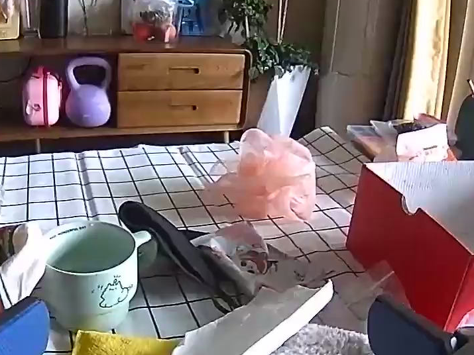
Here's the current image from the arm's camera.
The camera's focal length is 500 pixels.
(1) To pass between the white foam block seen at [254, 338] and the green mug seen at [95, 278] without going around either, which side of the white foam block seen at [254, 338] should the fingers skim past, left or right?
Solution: left
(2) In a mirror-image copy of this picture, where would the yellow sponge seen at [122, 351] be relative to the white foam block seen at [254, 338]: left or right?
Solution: right
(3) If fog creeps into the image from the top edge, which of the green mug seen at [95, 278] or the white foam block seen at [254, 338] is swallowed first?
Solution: the green mug
